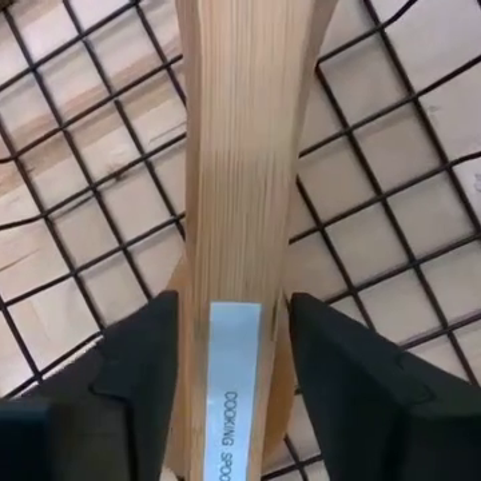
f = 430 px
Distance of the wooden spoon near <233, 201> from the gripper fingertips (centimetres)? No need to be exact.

4 centimetres.

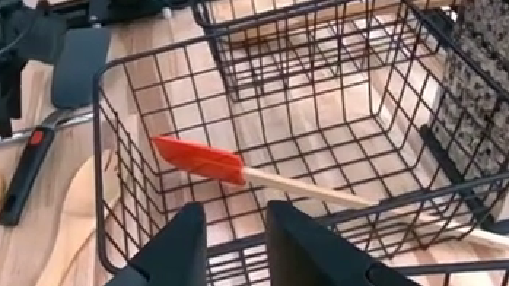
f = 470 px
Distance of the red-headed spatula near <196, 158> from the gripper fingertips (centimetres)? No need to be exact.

31 centimetres.

